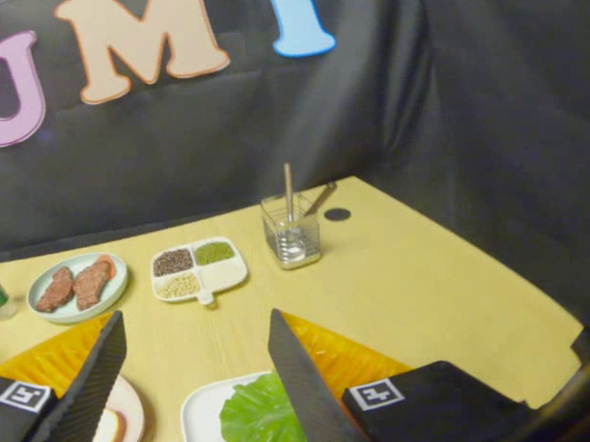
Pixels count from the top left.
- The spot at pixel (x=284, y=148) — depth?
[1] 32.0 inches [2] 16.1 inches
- 1
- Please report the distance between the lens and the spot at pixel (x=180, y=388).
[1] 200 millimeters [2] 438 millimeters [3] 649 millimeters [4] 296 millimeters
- 4
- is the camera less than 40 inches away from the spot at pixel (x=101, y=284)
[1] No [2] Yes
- 2
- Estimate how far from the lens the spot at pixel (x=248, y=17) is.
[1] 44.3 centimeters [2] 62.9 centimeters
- 2
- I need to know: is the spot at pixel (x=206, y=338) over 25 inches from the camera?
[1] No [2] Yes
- 1
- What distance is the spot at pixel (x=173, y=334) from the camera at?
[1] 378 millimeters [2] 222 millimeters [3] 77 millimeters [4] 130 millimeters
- 1
